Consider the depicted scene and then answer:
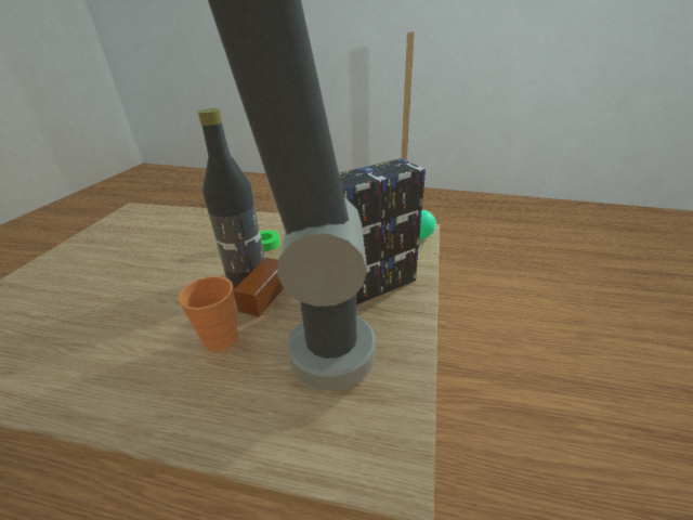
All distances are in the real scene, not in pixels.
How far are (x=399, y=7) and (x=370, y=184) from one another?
2.515 metres

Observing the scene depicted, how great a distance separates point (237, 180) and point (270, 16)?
317 mm

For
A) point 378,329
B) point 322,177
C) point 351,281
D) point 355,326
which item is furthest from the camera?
point 378,329

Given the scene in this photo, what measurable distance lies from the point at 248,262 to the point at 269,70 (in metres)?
0.389

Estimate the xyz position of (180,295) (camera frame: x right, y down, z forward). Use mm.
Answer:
(-231, 49, 500)

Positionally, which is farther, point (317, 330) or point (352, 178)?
point (352, 178)

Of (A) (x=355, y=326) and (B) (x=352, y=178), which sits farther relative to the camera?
(B) (x=352, y=178)

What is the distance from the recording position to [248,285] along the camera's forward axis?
58.9 cm

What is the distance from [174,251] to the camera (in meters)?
0.776

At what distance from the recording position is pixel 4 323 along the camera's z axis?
1.982ft

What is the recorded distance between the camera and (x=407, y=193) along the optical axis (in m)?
0.547

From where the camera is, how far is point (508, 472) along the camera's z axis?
1134 millimetres

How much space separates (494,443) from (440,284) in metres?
0.876

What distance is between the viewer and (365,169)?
54.8 centimetres

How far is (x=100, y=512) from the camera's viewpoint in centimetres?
108.2

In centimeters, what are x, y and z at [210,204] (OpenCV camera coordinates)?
(-21.3, -8.7, 56.4)

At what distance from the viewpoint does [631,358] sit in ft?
4.878
